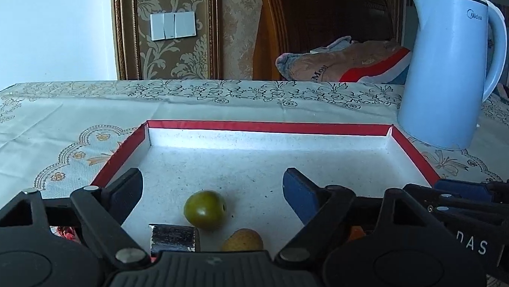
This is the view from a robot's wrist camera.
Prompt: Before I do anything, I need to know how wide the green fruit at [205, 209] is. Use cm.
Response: 3.4 cm.

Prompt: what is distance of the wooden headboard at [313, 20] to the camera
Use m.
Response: 1.329 m.

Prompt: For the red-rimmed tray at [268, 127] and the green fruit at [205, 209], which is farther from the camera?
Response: The red-rimmed tray.

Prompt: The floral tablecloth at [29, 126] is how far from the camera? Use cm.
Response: 40.0 cm.

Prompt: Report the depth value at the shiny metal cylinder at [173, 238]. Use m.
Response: 0.169 m.

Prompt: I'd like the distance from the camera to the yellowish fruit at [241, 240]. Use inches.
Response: 6.5 in.

